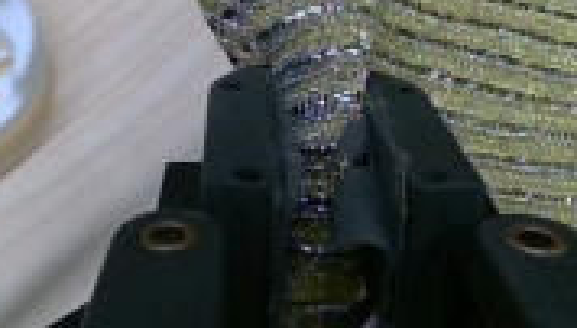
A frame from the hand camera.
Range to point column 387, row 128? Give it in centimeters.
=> around 9.3 cm
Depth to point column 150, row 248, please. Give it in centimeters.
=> around 7.1 cm
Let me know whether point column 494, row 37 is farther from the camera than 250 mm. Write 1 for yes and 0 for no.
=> 0
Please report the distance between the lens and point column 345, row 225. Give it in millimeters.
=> around 91 mm
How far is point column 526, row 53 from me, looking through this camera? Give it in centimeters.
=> around 14.0 cm
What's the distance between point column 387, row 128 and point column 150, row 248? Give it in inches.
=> around 1.5 in
